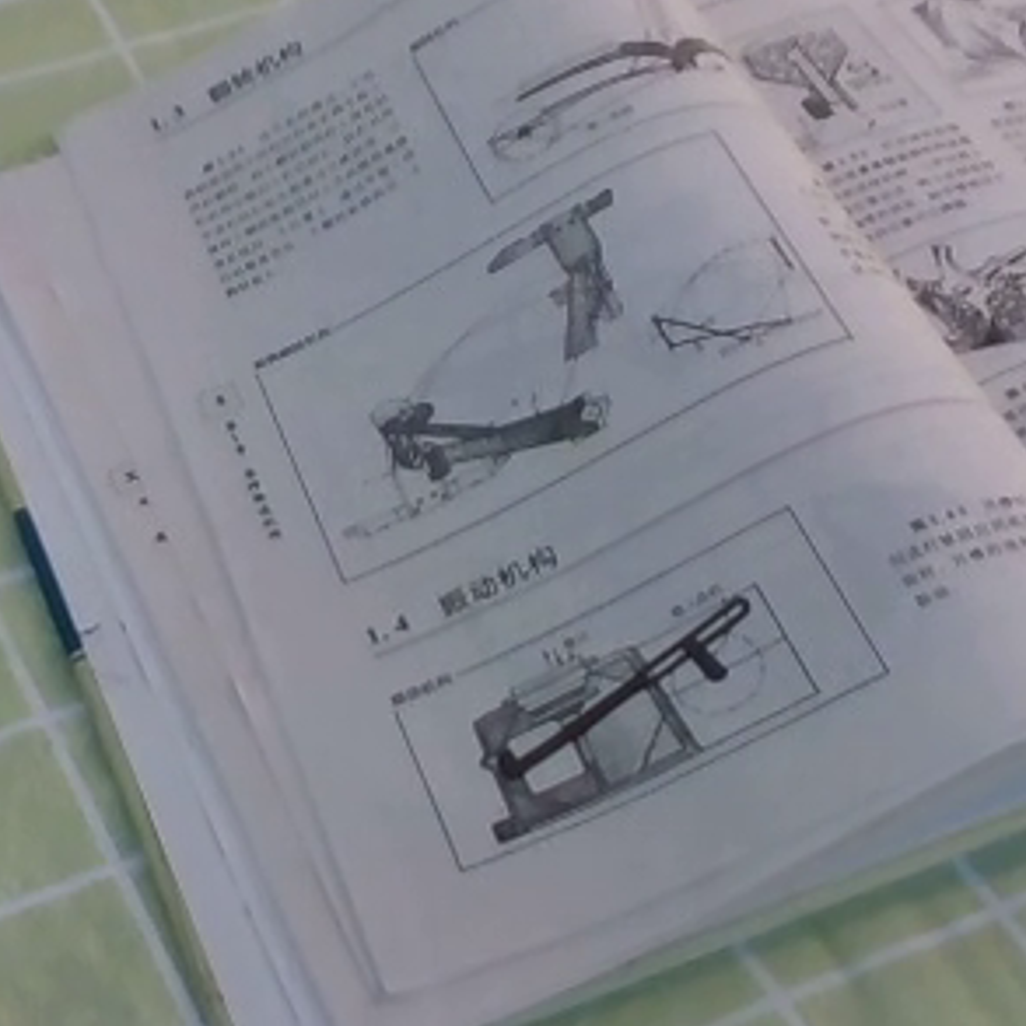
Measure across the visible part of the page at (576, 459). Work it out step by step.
Actual span ≈ 15.8 cm
Endpoints: (252, 659), (885, 270)
Apparent span = √((885 − 252)² + (659 − 270)²) = 743 px
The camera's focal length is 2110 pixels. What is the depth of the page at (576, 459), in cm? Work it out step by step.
Depth = focal length × actual span / apparent span = 2110 × 15.8 / 743 = 44.9 cm
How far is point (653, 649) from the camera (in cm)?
41.1
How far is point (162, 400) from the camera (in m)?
0.479
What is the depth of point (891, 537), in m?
0.412
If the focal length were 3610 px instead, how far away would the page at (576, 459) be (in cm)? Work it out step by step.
Depth = focal length × actual span / apparent span = 3610 × 15.8 / 743 = 76.8 cm
